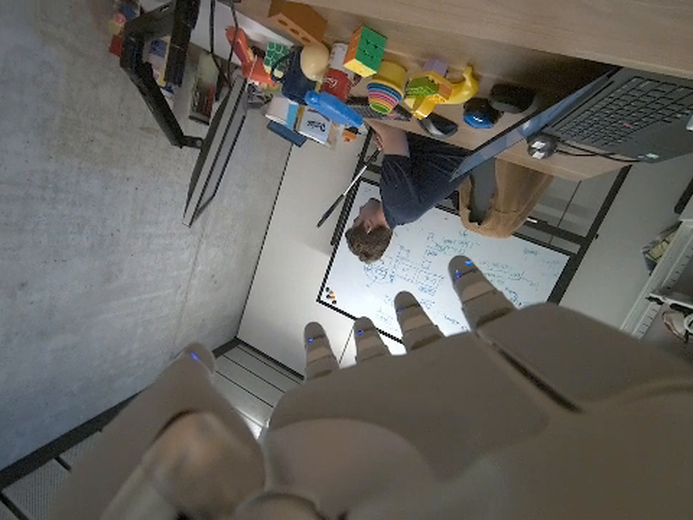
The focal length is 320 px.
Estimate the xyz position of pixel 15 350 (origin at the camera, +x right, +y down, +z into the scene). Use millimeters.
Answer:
(-1125, 281, 935)

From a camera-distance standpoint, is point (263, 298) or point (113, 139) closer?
point (113, 139)

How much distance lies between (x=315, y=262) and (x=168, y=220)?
1177 mm

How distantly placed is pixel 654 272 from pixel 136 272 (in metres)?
2.49

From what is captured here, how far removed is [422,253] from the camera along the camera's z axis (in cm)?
195.4

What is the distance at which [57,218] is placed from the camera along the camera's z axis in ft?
3.12

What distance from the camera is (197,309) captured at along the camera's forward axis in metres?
1.90

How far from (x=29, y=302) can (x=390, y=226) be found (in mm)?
1451

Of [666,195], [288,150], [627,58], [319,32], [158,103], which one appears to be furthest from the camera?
[288,150]

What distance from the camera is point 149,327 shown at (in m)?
1.53

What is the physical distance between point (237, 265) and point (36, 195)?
136.8 centimetres

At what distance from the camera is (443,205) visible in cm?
193.1

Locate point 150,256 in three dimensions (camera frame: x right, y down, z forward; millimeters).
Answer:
(-925, -16, 1400)

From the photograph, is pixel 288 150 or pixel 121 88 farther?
pixel 288 150

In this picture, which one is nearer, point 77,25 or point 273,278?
point 77,25

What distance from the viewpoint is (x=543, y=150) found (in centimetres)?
86.1

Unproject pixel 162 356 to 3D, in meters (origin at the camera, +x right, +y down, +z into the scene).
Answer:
(-1.079, 0.516, 1.723)

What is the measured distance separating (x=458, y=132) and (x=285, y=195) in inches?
65.26

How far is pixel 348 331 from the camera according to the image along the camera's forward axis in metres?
2.36

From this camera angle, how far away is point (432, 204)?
1.46 metres

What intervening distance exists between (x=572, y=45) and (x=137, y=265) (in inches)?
60.39

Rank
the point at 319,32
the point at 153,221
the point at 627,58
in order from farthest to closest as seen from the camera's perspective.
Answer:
the point at 153,221 → the point at 319,32 → the point at 627,58

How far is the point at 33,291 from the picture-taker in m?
0.94
